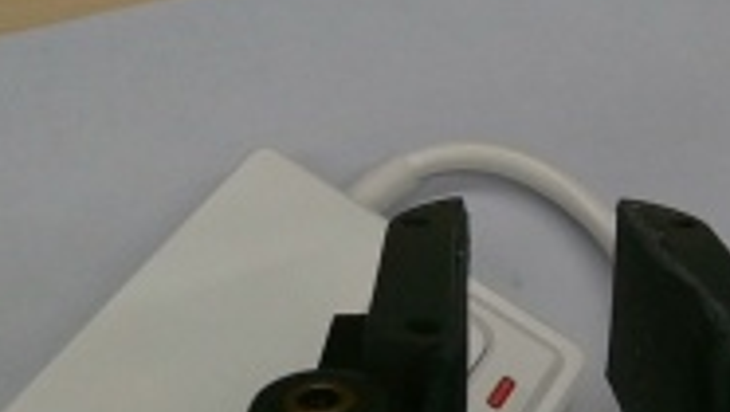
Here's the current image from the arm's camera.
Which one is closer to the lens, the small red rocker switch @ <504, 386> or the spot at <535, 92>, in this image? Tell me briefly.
That would be the small red rocker switch @ <504, 386>.

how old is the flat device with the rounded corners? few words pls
Can't tell from a photo.

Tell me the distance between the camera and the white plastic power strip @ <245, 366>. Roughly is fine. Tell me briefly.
Looks like 0.17 m.

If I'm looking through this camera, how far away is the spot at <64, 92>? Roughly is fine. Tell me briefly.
Approximately 0.23 m.

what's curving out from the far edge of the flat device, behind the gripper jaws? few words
A thick cable.

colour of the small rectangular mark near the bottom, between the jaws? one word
Red

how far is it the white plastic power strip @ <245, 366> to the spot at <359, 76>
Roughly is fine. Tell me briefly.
0.09 m

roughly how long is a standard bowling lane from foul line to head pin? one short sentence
It's about 18.3 m (60 ft) from the foul line to the head pin.

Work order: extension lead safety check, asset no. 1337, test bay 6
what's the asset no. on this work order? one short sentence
The asset number is 1337.

